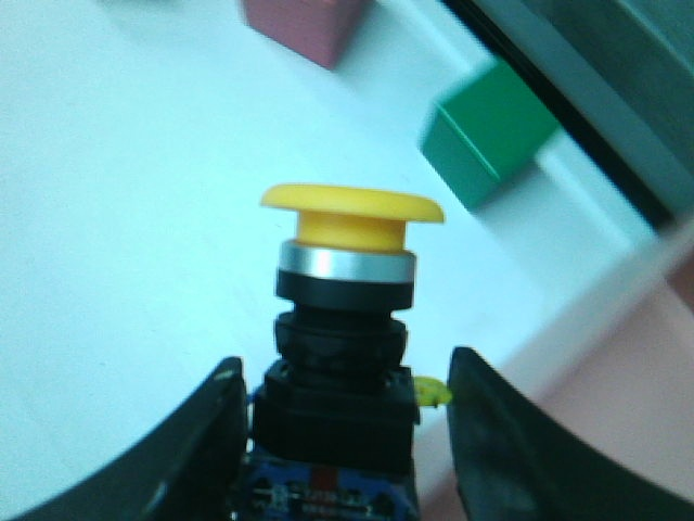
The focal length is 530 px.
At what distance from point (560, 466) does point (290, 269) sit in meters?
0.054

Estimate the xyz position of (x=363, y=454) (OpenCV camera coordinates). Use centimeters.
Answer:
(0.2, 3.3, 8.5)

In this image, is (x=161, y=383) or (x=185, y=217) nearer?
(x=161, y=383)

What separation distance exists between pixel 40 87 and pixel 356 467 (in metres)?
0.302

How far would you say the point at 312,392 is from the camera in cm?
9.2

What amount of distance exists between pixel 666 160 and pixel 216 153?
0.792 ft

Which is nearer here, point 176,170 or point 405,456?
point 405,456

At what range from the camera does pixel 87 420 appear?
0.260m

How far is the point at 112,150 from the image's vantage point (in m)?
0.293

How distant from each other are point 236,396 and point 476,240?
224 mm

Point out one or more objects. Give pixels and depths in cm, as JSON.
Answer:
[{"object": "button", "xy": [346, 325], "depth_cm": 9.6}]

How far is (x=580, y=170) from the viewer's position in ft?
1.025

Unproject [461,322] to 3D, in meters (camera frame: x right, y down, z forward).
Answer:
(0.060, 0.040, 0.288)

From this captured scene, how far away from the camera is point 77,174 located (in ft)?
0.946

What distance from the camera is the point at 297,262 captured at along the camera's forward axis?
9.7 centimetres

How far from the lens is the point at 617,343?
0.291 metres

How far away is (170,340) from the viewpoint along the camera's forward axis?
0.272 meters

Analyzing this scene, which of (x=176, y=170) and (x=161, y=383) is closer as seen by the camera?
(x=161, y=383)
